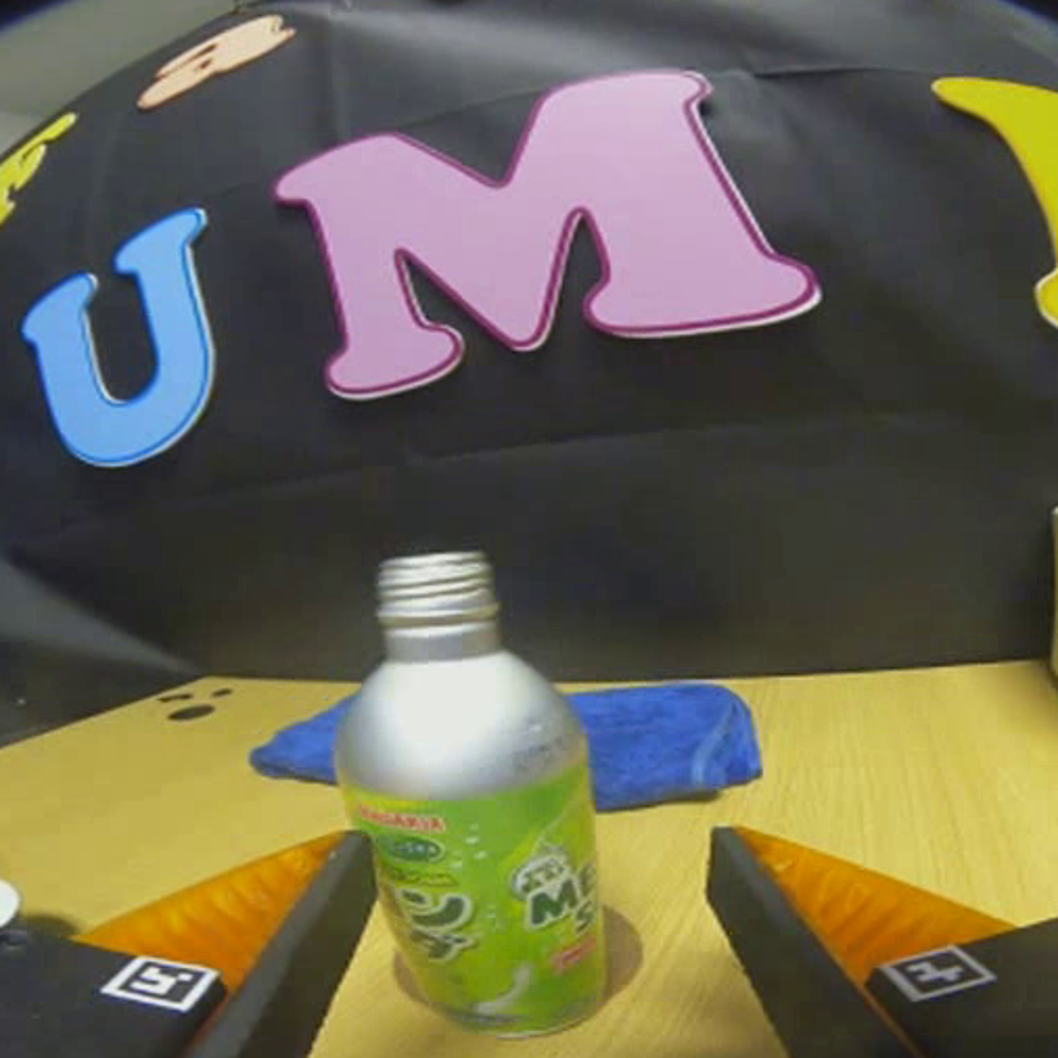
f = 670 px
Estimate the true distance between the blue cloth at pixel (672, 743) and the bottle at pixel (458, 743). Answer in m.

0.253 m

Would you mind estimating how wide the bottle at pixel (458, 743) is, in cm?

6.3 cm

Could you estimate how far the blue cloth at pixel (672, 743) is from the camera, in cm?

37.4 cm

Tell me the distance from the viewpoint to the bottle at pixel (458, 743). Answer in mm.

147 mm

